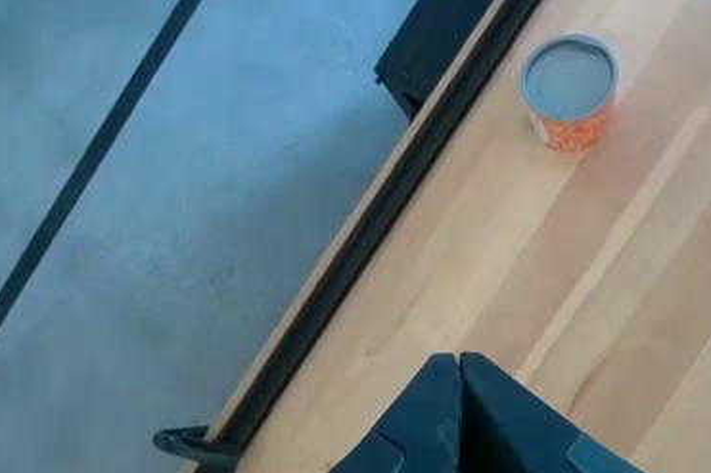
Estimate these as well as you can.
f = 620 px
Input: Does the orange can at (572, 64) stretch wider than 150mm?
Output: No.
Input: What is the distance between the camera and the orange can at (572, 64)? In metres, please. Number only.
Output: 0.43
